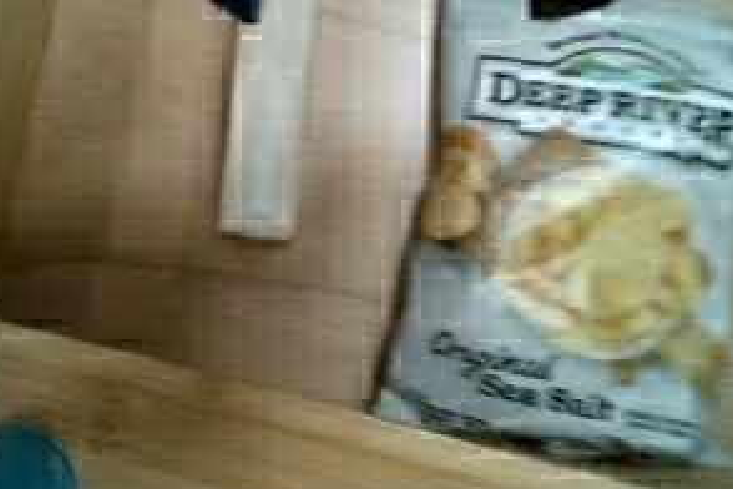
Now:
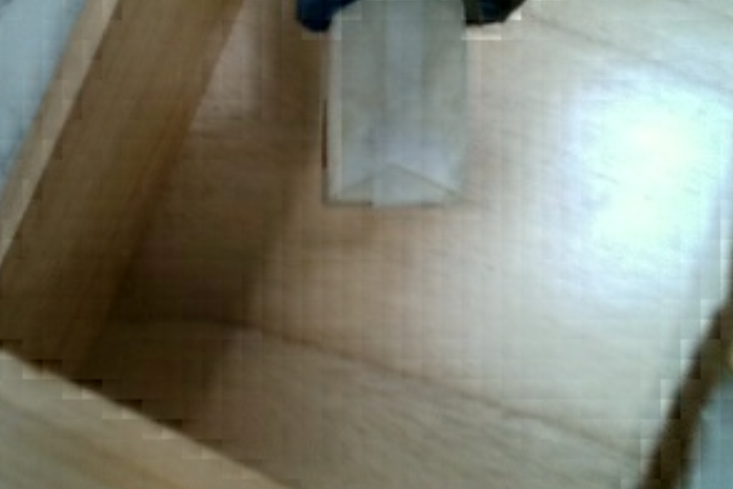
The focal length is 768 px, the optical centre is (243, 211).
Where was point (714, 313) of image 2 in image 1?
[422, 193]
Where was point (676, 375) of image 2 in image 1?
[403, 240]
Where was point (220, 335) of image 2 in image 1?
[84, 269]
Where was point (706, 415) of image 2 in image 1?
[415, 263]
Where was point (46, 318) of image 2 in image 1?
out of view
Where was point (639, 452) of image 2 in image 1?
[384, 297]
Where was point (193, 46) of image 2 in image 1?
[21, 55]
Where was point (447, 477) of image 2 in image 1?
[260, 339]
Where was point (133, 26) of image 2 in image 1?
out of view
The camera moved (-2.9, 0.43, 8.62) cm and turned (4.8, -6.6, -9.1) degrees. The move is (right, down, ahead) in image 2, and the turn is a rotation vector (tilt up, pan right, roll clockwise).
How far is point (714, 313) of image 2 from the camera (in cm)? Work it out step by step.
Match in image 1: (422, 193)
Lens distortion: small
With the camera's turn undone = (422, 193) rotated by (-4.8, 6.6, 9.1) degrees = (514, 295)
Parallax in x = 514 − 714 = -200 px
Pixels from centre = 514 − 243 = 271 px
Depth = (focal length × move right − pixels from centre × move ahead) ÷ parallax = (768 × (-2.9) − 271 × 8.62) ÷ (-200) = (-2227.2 − 2336.02) ÷ (-200) = -4563.22 ÷ (-200) = 22.8 cm
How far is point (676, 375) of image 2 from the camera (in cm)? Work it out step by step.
Match in image 1: (403, 240)
Lens distortion: small
With the camera's turn undone = (403, 240) rotated by (-4.8, 6.6, 9.1) degrees = (487, 340)
Parallax in x = 487 − 676 = -189 px
Pixels from centre = 487 − 243 = 244 px
Depth = (focal length × move right − pixels from centre × move ahead) ÷ parallax = (768 × (-2.9) − 244 × 8.62) ÷ (-189) = (-2227.2 − 2103.28) ÷ (-189) = -4330.48 ÷ (-189) = 22.9 cm
